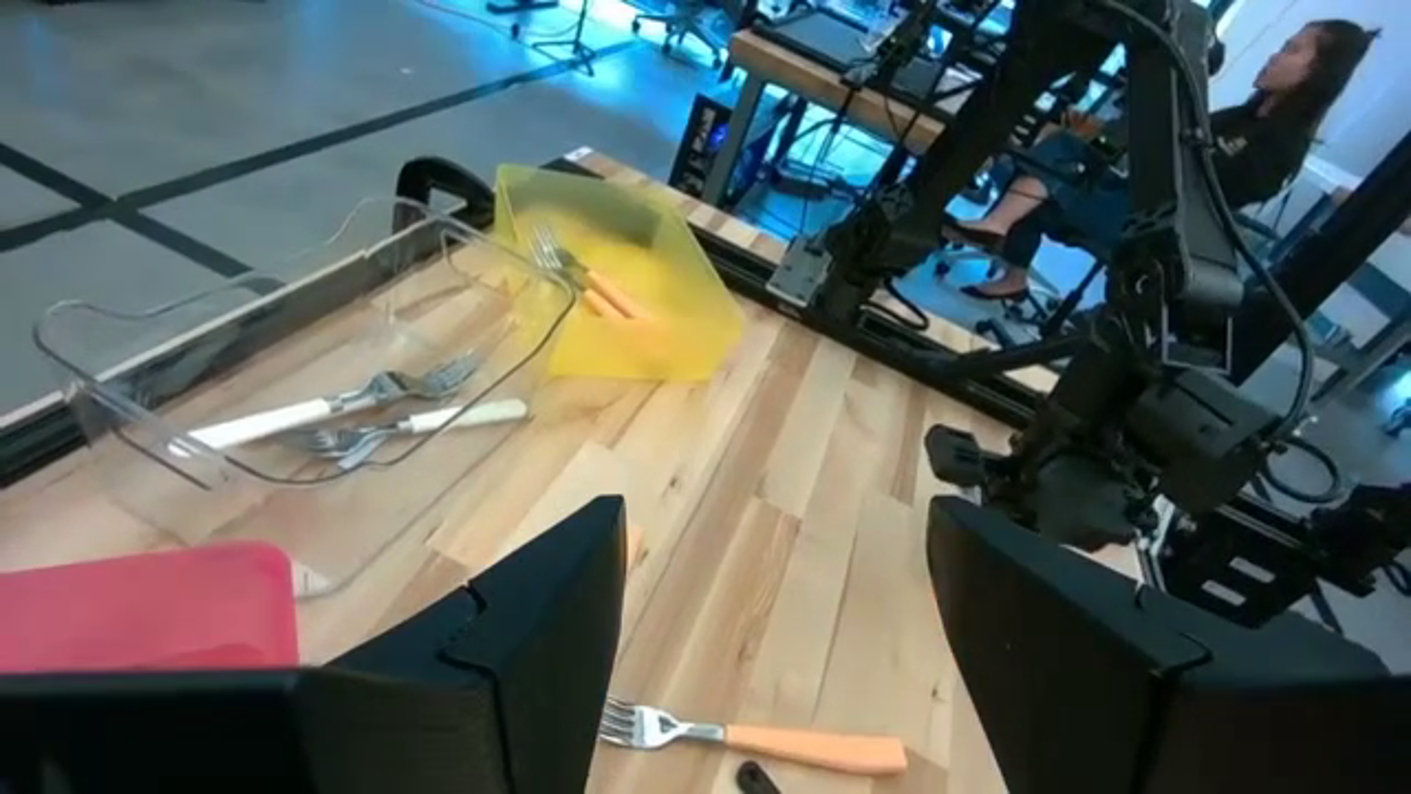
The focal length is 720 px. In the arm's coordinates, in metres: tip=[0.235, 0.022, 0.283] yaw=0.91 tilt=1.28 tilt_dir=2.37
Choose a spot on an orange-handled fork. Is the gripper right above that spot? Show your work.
Orange-handled fork: at (640, 726)
Where the gripper would land: below the image
Error right in the image ≈ 0.055 m
Error up in the image ≈ 0.124 m
Image right, in the arm's axes = (cos(yaw), sin(yaw)) = (cos(0.91), sin(0.91)) = (0.614, 0.790)
Image up, in the arm's axes = (-sin(yaw), cos(yaw)) = (-0.790, 0.614)
Move = error right · image right + error up · image up = 0.055 · (0.614, 0.790) + 0.124 · (-0.790, 0.614) = (-0.064, 0.120) m
Target = tip + move = (0.235, 0.022) + (-0.064, 0.120) = (0.171, 0.142) m
Length of the move = √((-0.064)² + 0.120²) = 0.136 m
Lined up (within 0.02 m)? 0.136 ≥ 0.02, so no
